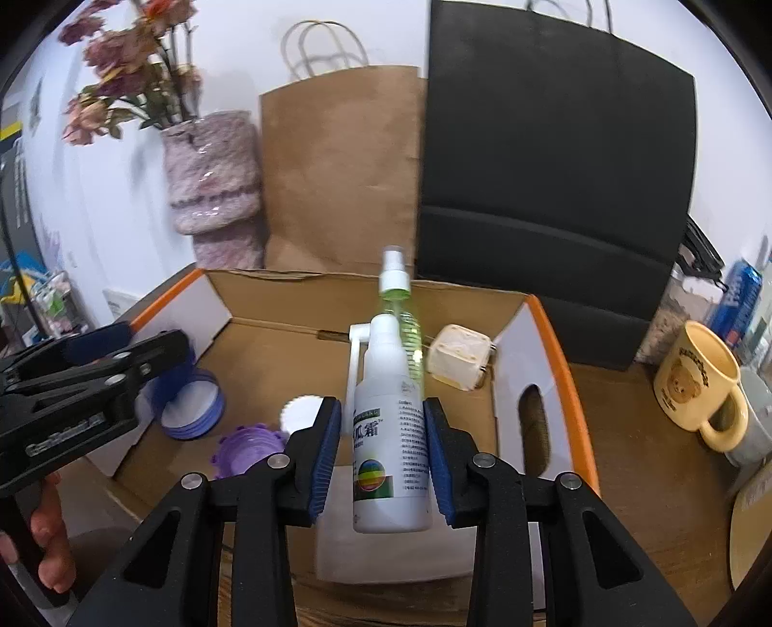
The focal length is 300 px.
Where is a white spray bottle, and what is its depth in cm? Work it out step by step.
Pixel: (387, 412)
Edge pixels: (351, 425), (423, 421)
Span in pixels = √((423 - 351)² + (425 - 421)²) = 72 px
Physical span ≈ 2.6 cm
Depth = focal length × physical span / span in pixels = 300 × 2.6 / 72 = 10.8 cm
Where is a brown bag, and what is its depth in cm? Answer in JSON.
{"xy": [338, 133], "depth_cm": 25.1}
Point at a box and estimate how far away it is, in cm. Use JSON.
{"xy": [282, 347], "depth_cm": 27.4}
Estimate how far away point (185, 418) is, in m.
0.195
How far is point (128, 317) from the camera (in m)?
0.323
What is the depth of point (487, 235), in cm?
22.5
